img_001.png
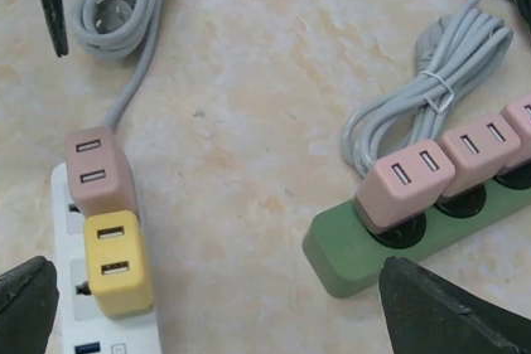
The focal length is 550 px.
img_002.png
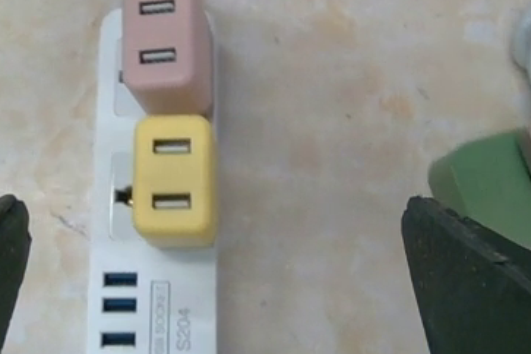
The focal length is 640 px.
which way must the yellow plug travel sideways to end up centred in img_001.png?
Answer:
right
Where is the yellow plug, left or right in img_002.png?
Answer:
left
